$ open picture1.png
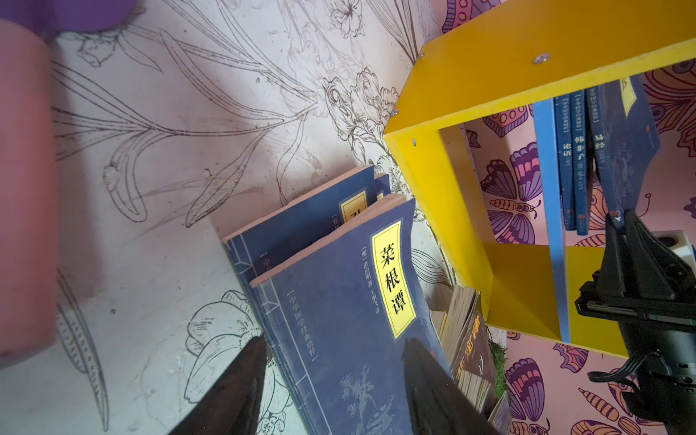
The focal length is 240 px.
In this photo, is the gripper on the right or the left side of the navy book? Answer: Left
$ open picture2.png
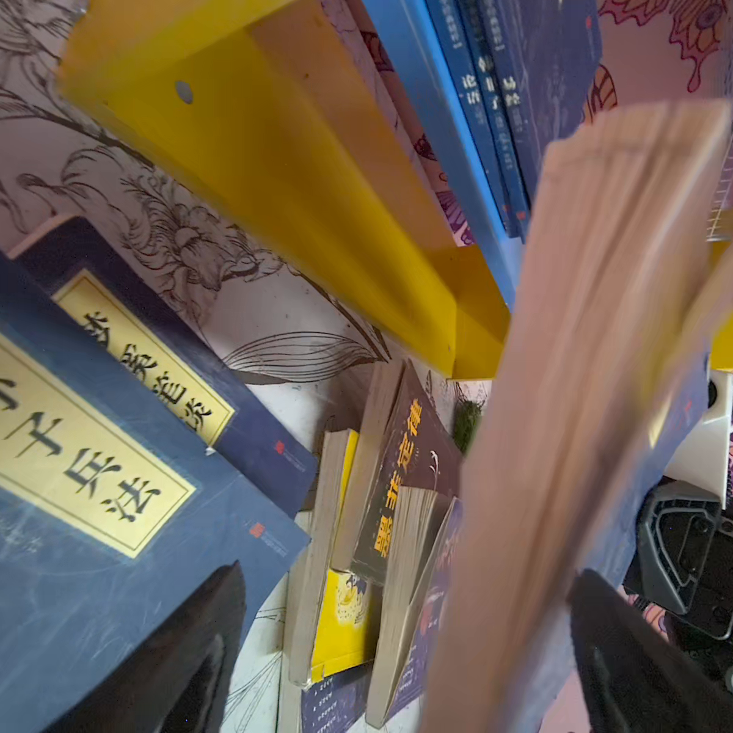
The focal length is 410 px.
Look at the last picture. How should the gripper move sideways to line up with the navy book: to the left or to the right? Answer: Left
